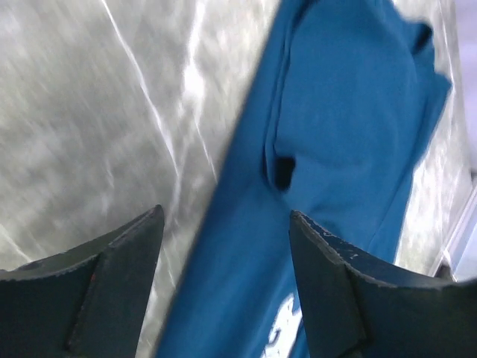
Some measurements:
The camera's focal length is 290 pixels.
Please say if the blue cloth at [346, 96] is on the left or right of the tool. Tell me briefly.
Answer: Relative to my fingers, the blue cloth at [346, 96] is on my right.
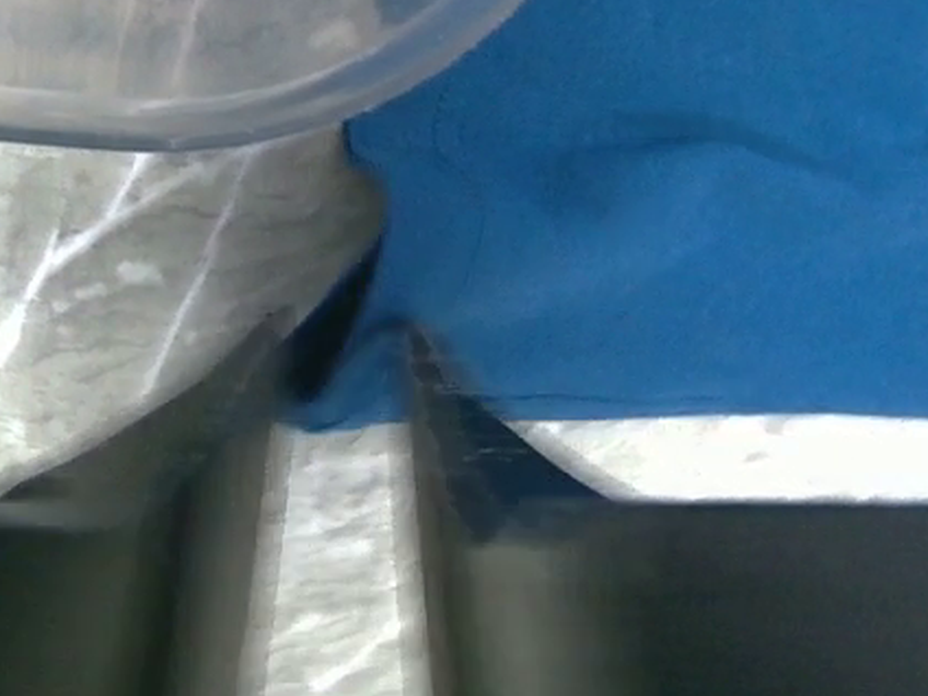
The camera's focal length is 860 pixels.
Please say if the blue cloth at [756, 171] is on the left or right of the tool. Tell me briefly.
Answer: Relative to my fingers, the blue cloth at [756, 171] is on my right.
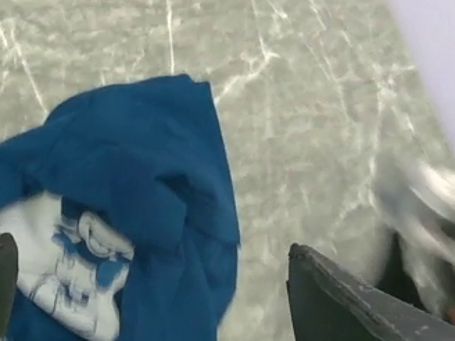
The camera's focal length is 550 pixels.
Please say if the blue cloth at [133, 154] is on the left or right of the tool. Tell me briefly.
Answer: Relative to my fingers, the blue cloth at [133, 154] is on my left.
